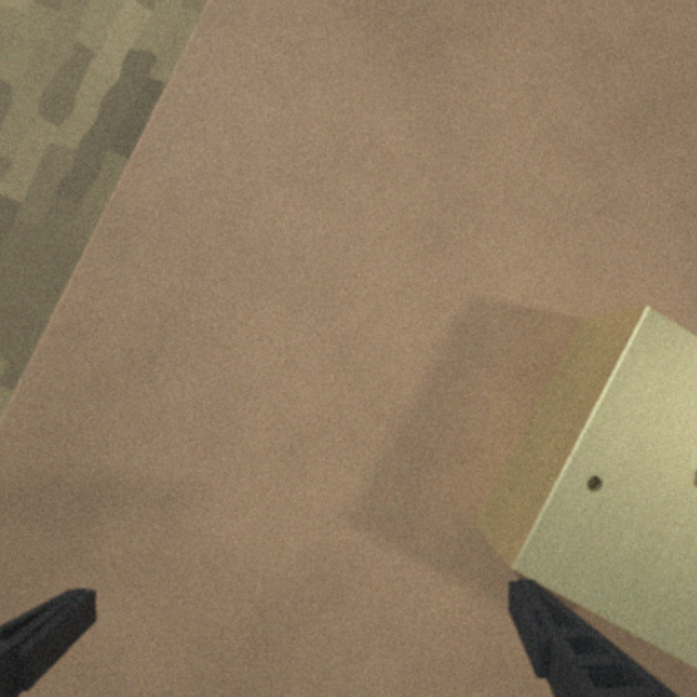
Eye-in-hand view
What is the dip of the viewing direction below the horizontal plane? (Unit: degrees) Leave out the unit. 88
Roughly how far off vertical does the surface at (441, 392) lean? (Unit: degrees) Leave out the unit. 90
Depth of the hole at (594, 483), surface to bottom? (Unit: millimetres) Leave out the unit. 4
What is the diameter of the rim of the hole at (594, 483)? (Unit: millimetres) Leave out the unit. 5
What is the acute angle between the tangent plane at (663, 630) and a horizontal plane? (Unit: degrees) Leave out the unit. 0
